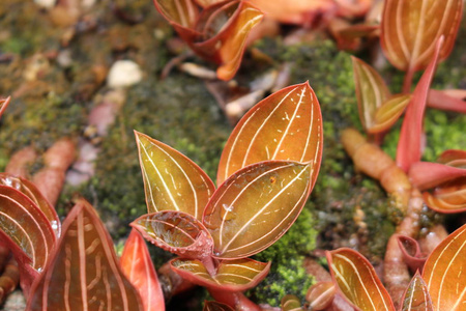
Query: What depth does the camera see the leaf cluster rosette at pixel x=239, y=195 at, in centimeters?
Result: 24.6 centimeters
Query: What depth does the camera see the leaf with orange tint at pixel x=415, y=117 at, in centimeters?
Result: 27.7 centimeters
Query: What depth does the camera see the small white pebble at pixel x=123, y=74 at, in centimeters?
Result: 33.7 centimeters
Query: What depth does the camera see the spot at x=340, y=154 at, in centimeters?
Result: 31.2 centimeters
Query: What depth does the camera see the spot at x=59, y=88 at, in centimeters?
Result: 32.9 centimeters
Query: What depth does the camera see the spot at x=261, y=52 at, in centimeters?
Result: 33.0 centimeters
